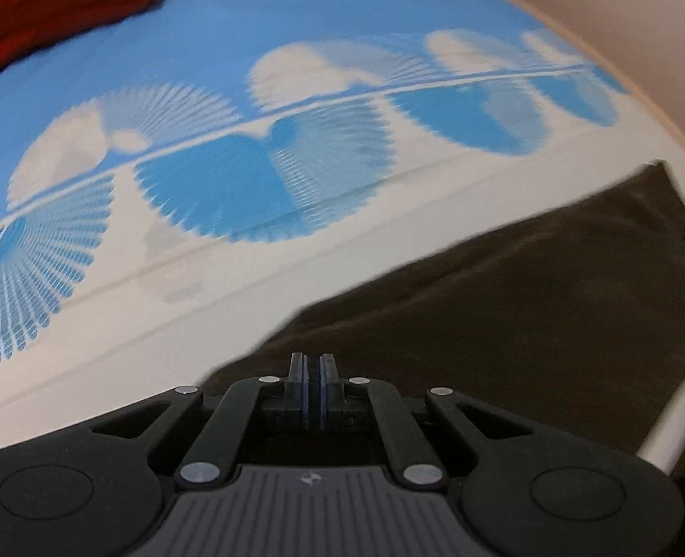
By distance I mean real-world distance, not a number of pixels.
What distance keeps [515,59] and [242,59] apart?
0.526 m

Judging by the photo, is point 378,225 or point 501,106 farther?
point 501,106

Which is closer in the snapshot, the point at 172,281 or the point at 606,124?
the point at 172,281

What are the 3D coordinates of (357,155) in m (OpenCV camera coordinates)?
(0.017, -0.128, 0.385)

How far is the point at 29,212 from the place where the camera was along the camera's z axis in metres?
0.294

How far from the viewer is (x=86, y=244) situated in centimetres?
28.9

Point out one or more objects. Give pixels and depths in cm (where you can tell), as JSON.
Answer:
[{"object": "dark brown pants", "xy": [529, 297], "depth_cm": 27.7}, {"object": "red folded garment", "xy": [19, 6]}]

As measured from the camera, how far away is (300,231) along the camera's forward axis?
327 mm

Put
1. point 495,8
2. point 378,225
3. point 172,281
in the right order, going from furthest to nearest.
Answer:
1. point 495,8
2. point 378,225
3. point 172,281

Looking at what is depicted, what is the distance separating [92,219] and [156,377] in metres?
0.173

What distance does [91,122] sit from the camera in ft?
1.211

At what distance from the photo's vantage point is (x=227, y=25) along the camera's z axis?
52.3 centimetres

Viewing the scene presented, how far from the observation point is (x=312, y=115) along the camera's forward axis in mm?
411

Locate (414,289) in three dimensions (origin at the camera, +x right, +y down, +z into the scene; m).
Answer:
(0.051, 0.008, 0.267)

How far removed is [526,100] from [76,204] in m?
0.648

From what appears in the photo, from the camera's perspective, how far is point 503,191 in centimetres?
39.6

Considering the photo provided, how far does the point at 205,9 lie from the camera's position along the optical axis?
0.558m

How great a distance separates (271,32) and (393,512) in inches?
25.62
